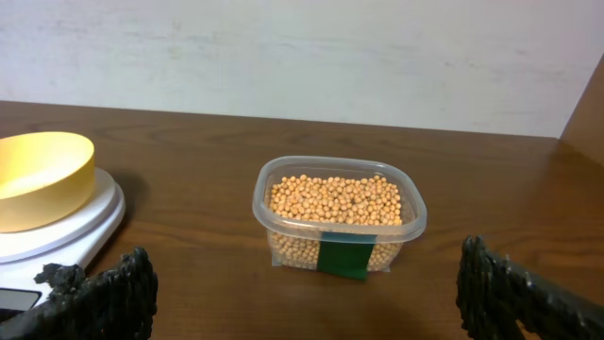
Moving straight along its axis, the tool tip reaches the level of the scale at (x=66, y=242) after 0.148 meters.
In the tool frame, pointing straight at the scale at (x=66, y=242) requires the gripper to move down.
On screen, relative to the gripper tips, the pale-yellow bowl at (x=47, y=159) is higher.
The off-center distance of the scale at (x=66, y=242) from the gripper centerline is 0.211 meters to the left.
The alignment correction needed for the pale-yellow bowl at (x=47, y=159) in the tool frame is 0.275 meters to the left and 0.057 meters down.
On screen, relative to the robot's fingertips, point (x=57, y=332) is lower.
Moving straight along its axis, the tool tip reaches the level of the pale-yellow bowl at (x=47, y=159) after 0.230 meters.
